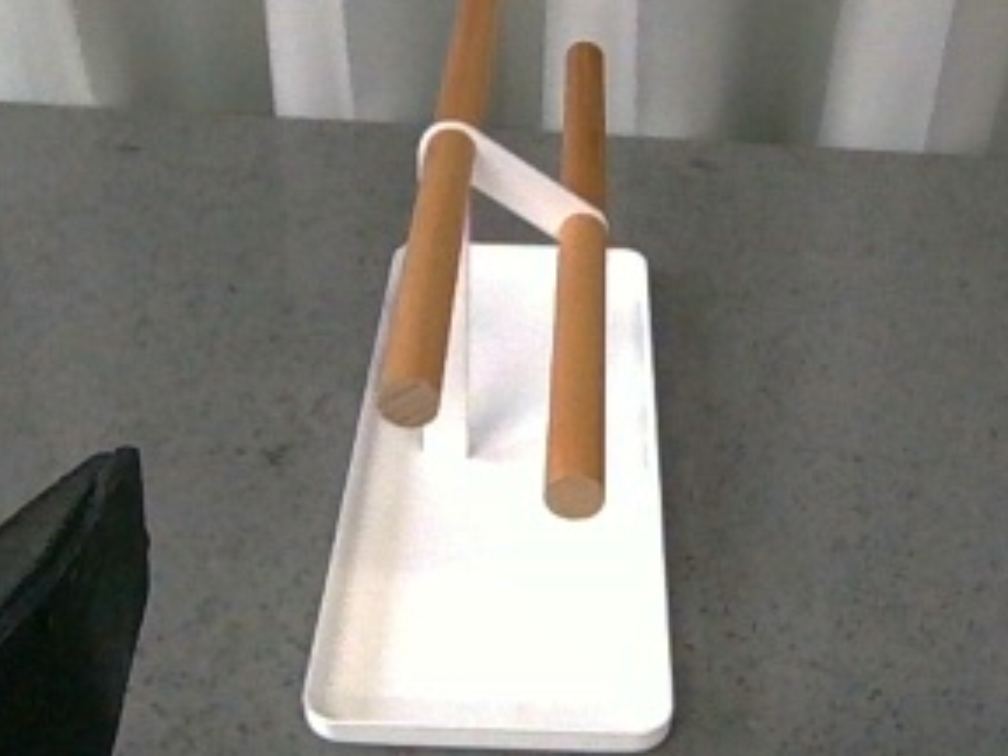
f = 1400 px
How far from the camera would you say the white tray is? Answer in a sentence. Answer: The white tray sits 43.8 centimeters from the camera.
